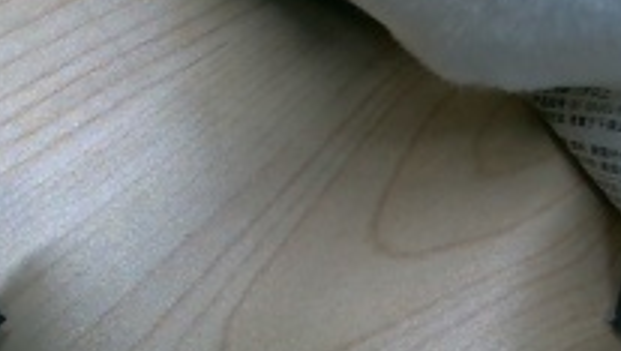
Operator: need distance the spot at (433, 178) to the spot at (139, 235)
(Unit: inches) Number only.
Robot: 1.8
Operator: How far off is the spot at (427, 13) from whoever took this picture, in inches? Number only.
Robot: 2.8
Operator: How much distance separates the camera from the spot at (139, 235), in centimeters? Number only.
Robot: 9.7
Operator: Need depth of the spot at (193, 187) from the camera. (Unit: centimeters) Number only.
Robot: 10.1
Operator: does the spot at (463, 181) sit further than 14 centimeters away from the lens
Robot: No.
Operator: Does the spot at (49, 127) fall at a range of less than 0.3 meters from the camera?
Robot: Yes.
